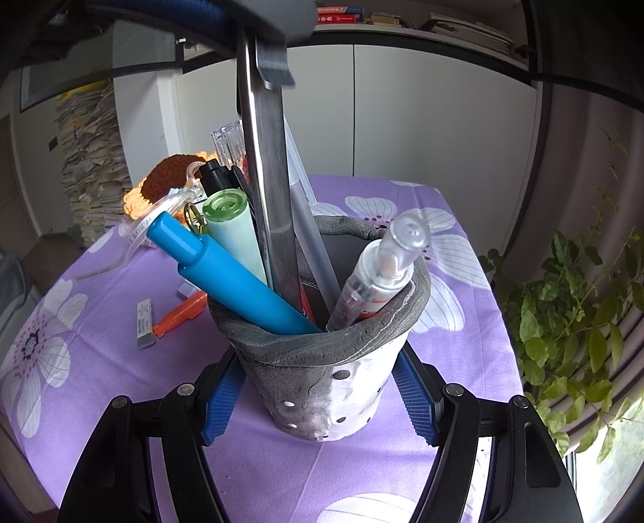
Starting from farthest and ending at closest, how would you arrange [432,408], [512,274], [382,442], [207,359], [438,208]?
[512,274]
[438,208]
[207,359]
[382,442]
[432,408]

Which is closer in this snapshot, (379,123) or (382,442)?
(382,442)

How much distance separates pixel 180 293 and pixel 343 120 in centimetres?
55.6

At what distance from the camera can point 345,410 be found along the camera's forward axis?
9.0 centimetres

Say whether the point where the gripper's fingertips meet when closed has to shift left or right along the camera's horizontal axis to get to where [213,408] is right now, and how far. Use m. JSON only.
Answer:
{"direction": "left", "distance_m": 0.037}

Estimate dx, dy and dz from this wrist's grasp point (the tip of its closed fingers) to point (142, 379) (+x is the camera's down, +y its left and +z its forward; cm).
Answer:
(4.1, 13.3, 0.8)

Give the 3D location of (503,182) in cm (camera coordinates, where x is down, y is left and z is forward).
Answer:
(-26.8, -52.8, 53.5)

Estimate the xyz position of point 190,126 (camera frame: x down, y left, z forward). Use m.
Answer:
(-0.452, 0.395, 0.580)

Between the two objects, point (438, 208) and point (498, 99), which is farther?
point (498, 99)

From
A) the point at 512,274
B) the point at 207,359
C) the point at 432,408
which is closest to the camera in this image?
the point at 432,408

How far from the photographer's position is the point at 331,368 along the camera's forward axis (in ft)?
0.22

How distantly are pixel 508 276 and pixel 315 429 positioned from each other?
0.90 m

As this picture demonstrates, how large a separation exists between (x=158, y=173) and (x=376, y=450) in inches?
17.38

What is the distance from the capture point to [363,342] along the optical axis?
61 millimetres

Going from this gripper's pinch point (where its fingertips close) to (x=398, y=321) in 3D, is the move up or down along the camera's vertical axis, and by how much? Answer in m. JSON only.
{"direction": "up", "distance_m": 0.024}

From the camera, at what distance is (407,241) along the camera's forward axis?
0.181ft

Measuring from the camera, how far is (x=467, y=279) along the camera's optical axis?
0.21 metres

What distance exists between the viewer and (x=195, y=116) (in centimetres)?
55.7

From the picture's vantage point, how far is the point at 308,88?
486mm

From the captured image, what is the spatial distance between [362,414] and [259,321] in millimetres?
75

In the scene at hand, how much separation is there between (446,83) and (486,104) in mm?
121

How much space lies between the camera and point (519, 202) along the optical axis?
0.55 metres

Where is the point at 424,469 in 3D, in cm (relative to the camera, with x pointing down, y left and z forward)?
(10.6, -5.7, 9.6)

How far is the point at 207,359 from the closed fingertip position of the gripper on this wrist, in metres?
0.09

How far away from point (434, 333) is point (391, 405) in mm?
69

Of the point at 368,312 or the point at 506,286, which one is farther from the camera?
the point at 506,286

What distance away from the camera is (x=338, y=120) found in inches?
21.07
